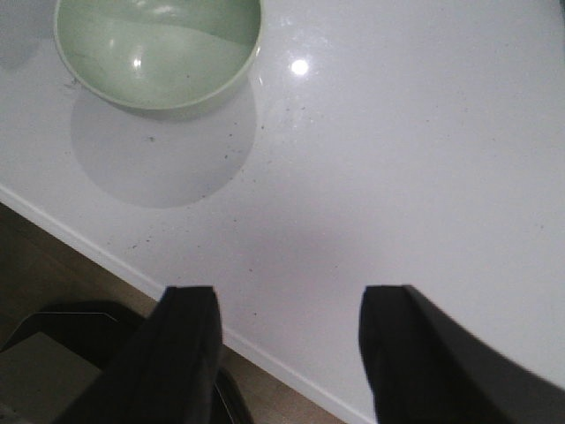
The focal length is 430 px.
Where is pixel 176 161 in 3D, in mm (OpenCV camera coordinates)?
(-75, -30, 317)

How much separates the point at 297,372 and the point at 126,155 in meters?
0.192

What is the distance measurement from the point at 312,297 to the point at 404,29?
0.749 ft

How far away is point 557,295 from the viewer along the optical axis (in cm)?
30.5

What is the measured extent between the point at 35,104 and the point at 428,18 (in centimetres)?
31.5

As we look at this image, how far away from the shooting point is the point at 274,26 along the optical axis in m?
0.351

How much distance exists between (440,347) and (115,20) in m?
0.322

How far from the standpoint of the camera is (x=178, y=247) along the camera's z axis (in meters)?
0.301

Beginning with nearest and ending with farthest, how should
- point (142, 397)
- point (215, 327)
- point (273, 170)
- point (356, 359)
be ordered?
point (142, 397) < point (215, 327) < point (356, 359) < point (273, 170)

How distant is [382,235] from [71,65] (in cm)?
22.9

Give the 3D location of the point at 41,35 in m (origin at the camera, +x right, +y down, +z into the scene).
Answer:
(-0.184, -0.128, 0.338)

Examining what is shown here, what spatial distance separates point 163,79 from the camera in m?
0.327

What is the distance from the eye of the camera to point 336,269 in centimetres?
30.3

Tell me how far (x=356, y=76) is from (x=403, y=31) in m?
0.058

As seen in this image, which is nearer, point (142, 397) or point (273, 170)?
point (142, 397)

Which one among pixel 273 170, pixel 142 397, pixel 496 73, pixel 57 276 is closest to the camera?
pixel 142 397

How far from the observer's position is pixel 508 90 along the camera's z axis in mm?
346

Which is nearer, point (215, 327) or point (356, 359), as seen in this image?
point (215, 327)

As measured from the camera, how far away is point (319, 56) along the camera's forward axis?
0.346m

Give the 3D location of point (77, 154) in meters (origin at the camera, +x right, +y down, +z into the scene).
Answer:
(-0.145, -0.034, 0.314)

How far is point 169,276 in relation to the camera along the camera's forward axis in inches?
11.64

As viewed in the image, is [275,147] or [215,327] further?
[275,147]

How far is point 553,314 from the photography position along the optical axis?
0.302 m
